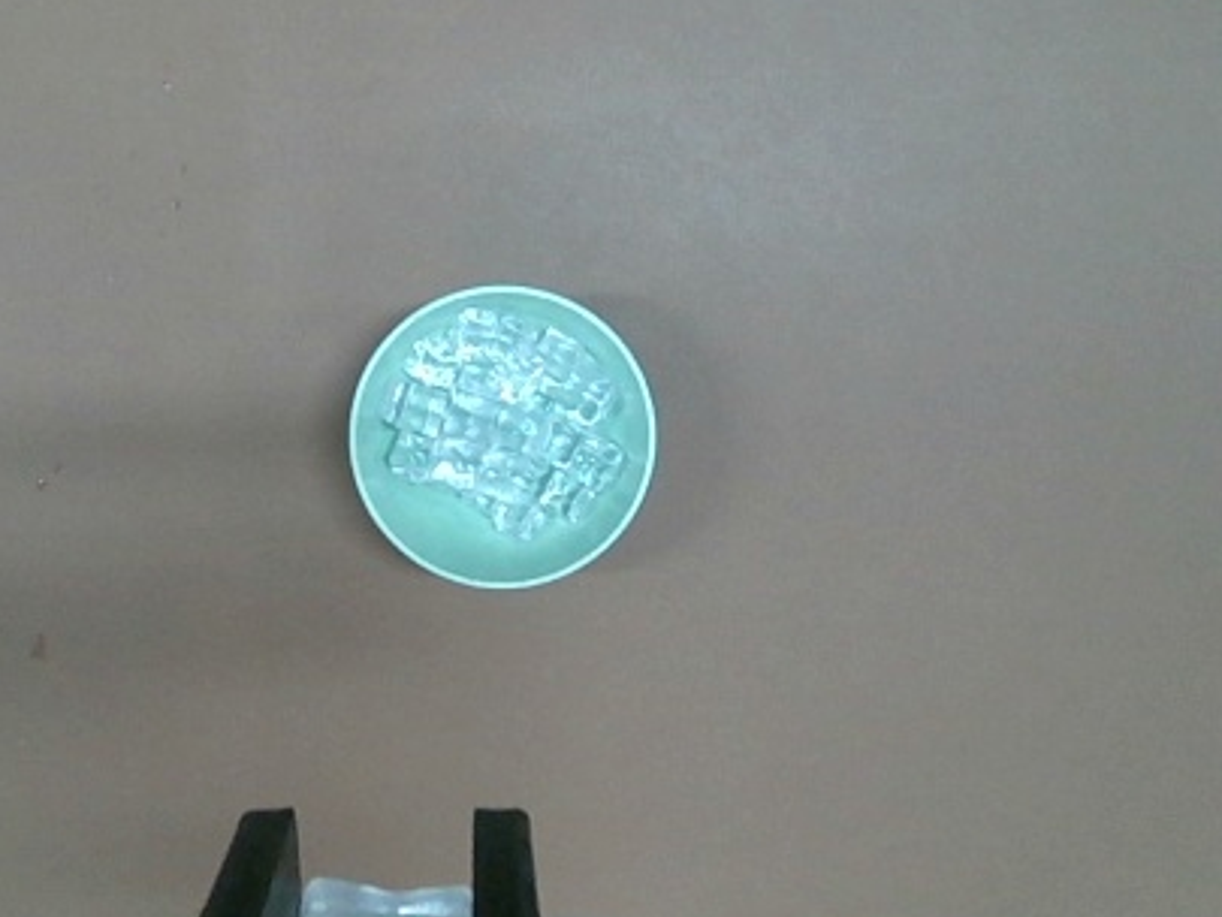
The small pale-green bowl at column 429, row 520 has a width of 13.7 cm.
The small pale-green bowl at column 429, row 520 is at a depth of 54.4 cm.
